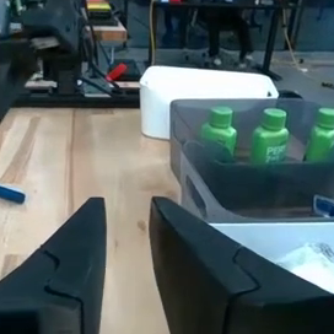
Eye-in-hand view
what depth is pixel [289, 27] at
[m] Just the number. 4.568
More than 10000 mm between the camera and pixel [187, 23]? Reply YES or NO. NO
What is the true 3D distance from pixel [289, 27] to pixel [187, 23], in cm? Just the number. 123.0
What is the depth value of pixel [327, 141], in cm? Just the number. 45.2
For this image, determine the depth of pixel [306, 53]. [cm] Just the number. 471.4
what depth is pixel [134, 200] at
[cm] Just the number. 44.8
